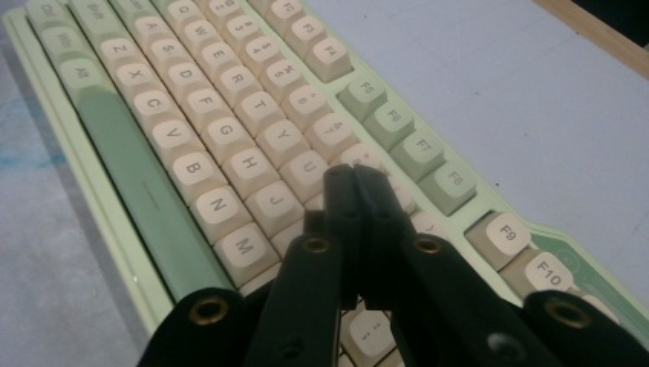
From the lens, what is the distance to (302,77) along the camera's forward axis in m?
0.155

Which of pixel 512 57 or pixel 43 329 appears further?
pixel 512 57

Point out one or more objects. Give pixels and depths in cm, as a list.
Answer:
- letter keys (190,130): 13.8 cm

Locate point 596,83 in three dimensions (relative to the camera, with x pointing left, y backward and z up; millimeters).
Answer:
(-210, -254, 77)

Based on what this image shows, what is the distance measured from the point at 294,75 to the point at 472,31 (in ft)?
0.608

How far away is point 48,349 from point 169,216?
0.062 meters

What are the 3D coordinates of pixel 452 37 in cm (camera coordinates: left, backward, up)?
(-9.9, -25.5, 11.3)

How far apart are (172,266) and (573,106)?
0.274m

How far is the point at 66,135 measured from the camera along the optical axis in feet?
0.450

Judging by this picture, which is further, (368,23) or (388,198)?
(368,23)

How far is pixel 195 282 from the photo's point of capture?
4.29 inches

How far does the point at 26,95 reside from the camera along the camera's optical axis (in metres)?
0.167

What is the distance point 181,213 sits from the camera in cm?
12.1

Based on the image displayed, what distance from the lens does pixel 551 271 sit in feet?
0.388

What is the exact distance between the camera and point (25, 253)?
13.0 centimetres

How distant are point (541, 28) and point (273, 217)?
29.8 centimetres

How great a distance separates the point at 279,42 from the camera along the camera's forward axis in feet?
0.567

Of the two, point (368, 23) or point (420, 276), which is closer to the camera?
point (420, 276)
